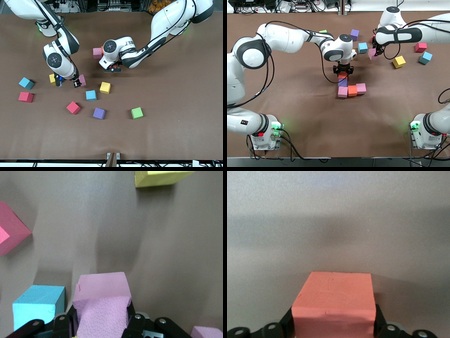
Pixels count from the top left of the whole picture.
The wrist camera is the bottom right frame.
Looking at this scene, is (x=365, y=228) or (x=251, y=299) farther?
(x=251, y=299)

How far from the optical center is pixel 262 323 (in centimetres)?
20.1

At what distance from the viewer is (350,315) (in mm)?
116

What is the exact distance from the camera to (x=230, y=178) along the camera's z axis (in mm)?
147

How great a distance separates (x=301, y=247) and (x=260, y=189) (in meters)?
0.06

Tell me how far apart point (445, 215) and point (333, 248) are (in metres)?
0.11

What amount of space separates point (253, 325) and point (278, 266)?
93 millimetres

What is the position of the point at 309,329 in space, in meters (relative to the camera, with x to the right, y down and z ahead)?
(-0.022, 0.057, 0.123)

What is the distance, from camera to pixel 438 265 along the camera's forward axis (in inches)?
6.11

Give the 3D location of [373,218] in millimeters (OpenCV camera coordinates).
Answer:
(33, -33, 146)

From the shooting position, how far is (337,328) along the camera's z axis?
121 mm

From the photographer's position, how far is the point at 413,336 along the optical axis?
0.332 feet

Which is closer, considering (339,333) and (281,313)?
(339,333)

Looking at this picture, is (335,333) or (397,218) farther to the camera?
(397,218)

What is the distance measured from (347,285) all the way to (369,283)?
2.1cm

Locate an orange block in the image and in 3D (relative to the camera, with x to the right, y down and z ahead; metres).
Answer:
(332,309), at (-0.004, 0.040, 0.116)

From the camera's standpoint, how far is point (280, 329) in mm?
111

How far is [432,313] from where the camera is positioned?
17.4cm
